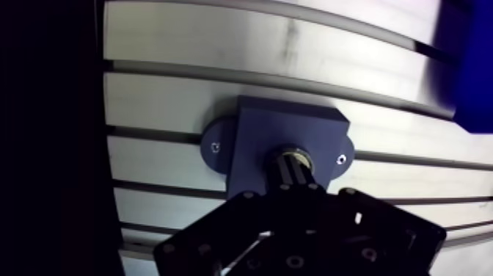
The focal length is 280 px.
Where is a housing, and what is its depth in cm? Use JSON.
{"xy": [257, 140], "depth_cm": 18.1}
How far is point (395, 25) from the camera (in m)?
0.17
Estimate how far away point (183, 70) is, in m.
0.19
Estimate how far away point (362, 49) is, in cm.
17.8
